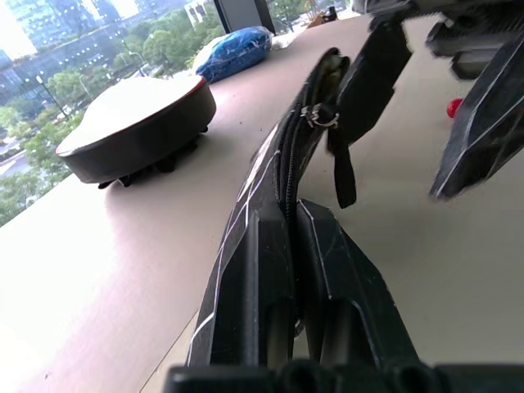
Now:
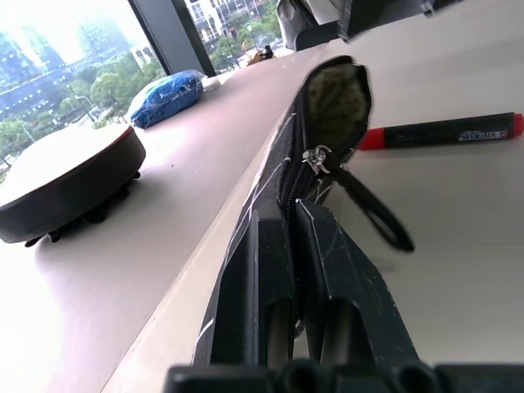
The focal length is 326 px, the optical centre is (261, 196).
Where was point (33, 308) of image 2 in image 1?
[111, 246]
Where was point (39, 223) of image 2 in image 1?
[115, 167]
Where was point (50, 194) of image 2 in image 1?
[128, 139]
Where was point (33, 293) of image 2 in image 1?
[108, 232]
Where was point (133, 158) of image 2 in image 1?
[204, 111]
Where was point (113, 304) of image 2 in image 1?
[190, 251]
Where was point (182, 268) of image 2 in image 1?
hidden
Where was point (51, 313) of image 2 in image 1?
[128, 252]
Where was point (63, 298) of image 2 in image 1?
[139, 240]
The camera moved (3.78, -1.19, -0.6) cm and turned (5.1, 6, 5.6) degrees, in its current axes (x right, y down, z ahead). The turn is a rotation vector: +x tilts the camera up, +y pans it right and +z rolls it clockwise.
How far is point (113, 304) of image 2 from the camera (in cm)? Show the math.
Same point in image 1: (190, 251)
Lens distortion: small
Without the rotation = (190, 251) rotated by (-5.1, -6, -5.6) degrees = (159, 292)
Disparity in x = 159 − 113 = 46 px
Pixels from centre = 159 − 261 = -102 px
Depth = (focal length × move right − pixels from centre × move ahead) / disparity = (326 × 3.78 − (-102) × (-0.6)) / 46 = (1232.28 − 61.2) / 46 = 1171.08 / 46 = 25.5 cm
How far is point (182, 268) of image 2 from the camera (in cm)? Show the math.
Same point in image 1: hidden, so can't triangulate
Depth ≈ 25.4 cm
